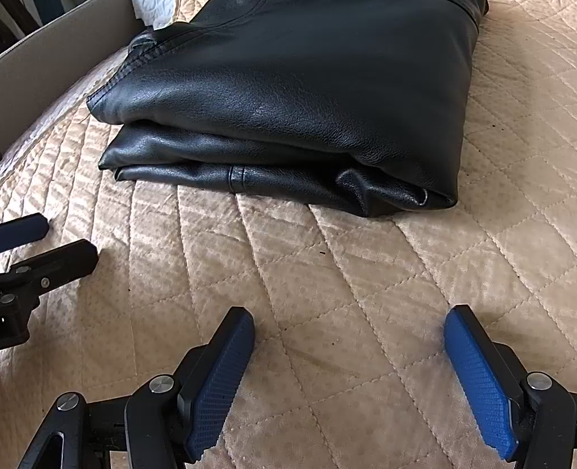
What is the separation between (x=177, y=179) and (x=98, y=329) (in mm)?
89

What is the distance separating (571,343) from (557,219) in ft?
0.199

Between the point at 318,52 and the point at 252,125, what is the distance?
5.0cm

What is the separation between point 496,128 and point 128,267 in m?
0.211

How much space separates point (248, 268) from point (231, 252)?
1.3 cm

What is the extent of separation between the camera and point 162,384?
80 mm

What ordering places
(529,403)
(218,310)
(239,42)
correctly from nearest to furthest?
(529,403), (218,310), (239,42)

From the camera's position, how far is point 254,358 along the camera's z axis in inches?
4.87

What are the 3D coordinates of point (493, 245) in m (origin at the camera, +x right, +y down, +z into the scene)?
(0.085, 0.005, 0.127)

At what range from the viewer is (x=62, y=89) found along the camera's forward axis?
46.7 cm

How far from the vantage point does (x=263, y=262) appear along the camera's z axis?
0.147m

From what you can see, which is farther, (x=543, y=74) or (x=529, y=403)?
(x=543, y=74)

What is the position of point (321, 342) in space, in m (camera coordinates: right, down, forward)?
(0.011, 0.039, 0.122)

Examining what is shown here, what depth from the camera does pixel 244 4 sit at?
0.206 m

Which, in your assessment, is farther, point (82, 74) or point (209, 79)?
point (82, 74)

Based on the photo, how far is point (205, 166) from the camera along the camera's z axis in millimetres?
176

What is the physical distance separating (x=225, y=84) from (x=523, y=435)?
163mm

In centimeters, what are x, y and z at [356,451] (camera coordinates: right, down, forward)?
(1.9, 7.1, 9.7)

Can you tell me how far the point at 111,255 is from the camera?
0.558 feet

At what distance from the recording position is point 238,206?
17.0 cm

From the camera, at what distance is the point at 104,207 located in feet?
0.663

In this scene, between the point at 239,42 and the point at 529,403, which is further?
the point at 239,42

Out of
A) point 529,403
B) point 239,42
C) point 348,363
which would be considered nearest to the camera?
point 529,403
